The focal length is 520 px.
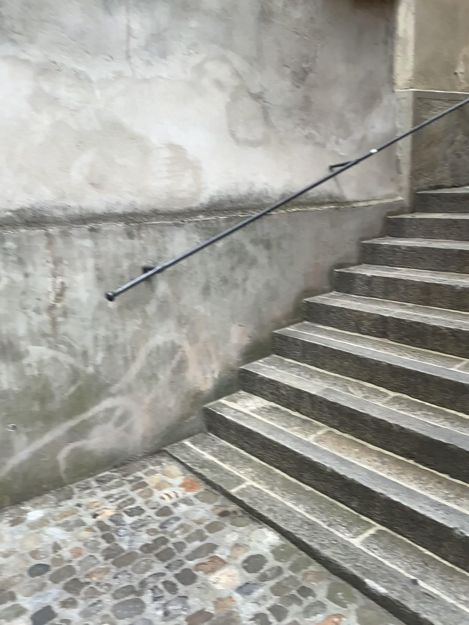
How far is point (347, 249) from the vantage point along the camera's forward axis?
3857mm

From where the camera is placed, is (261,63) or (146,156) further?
(261,63)

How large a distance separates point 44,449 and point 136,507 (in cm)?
56

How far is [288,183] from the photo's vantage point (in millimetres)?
3539

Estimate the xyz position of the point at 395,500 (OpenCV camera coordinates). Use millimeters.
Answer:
(657, 790, 2113)

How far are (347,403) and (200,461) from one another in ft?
2.73

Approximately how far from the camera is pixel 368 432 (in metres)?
2.51

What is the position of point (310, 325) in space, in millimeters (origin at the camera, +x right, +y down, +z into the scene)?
(491, 122, 3342)

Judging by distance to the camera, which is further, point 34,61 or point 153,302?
point 153,302

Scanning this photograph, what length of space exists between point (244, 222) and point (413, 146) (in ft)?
5.99

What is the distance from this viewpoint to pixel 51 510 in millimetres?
2400

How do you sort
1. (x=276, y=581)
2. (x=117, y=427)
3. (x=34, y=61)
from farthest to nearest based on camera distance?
(x=117, y=427) > (x=34, y=61) > (x=276, y=581)

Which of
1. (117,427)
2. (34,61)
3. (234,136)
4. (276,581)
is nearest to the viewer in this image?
(276,581)

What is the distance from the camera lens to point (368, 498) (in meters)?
2.20

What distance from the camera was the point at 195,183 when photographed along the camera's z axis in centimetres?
309

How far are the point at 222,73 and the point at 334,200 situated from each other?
1195 mm

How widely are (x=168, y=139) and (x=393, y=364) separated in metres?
1.76

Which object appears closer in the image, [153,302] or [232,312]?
[153,302]

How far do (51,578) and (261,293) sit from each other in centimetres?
201

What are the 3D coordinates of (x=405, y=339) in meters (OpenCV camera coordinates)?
(0.97, 0.19, 2.95)

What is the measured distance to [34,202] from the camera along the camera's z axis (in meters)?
2.50

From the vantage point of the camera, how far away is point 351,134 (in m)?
3.88

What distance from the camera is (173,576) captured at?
6.61ft
